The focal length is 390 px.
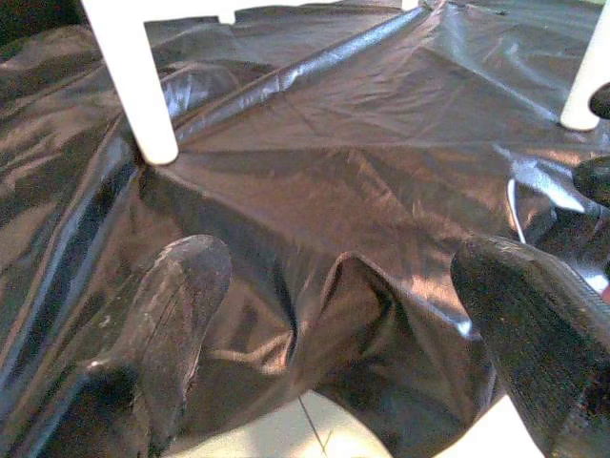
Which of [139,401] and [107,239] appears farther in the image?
[107,239]

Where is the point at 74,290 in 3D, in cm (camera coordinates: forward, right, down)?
(17.7, -10.7, 2.9)

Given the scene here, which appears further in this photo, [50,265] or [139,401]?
[50,265]

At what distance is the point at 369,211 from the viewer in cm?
22.5

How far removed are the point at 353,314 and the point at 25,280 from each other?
0.15 m

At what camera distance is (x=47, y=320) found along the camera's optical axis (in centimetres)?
16.1

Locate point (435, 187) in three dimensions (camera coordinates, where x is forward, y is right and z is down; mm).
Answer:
(230, 75, -23)

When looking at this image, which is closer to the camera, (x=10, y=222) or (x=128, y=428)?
(x=128, y=428)

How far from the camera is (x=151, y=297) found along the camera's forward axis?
0.224 ft

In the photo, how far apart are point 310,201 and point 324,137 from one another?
0.198 feet

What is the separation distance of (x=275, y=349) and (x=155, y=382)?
0.13 meters

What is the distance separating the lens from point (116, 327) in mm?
62

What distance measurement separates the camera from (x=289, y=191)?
0.23m

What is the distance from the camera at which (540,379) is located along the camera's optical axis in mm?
70

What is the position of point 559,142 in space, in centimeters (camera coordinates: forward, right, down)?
(25.8, 16.7, -5.6)

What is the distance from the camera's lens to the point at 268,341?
0.616ft

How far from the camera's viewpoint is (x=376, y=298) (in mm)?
201

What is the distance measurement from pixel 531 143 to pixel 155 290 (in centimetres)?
26.3

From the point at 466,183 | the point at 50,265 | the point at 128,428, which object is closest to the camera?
the point at 128,428

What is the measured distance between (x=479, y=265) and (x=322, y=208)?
14.0 cm

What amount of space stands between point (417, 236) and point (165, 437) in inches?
6.81

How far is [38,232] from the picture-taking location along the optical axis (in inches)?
7.76

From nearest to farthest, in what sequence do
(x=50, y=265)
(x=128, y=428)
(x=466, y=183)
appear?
(x=128, y=428) < (x=50, y=265) < (x=466, y=183)
